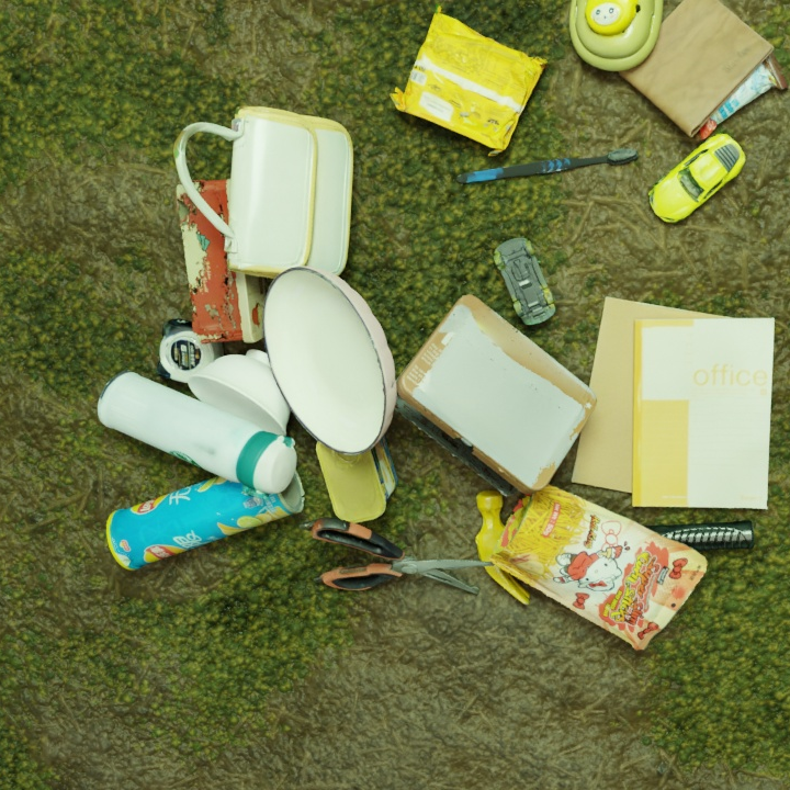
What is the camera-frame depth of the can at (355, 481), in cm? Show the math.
Opposite edges: (375, 444), (375, 518)
Actual span across the line of sight: about 8.0 cm
Span in pixels = 518 - 444 = 74 px
Focal length: about 1010 px
Depth = focal length * actual span / span in pixels = 1010 * 8.0 / 74 = 109.2 cm
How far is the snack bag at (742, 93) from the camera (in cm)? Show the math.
Opposite edges: (702, 140), (779, 67)
Actual span across the line of sight: about 10.5 cm
Span in pixels = sqrt((779 - 702)^2 + (140 - 67)^2) = 106 px
Depth = focal length * actual span / span in pixels = 1010 * 10.5 / 106 = 100.0 cm
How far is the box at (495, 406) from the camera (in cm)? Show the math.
Opposite edges: (426, 341), (569, 450)
Actual span across the line of sight: about 18.2 cm
Span in pixels = sqrt((569 - 426)^2 + (450 - 341)^2) = 180 px
Depth = focal length * actual span / span in pixels = 1010 * 18.2 / 180 = 102.1 cm
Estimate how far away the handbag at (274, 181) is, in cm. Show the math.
Opposite edges: (175, 166), (353, 166)
Actual span across the line of sight: about 17.4 cm
Span in pixels = 353 - 175 = 178 px
Depth = focal length * actual span / span in pixels = 1010 * 17.4 / 178 = 98.7 cm
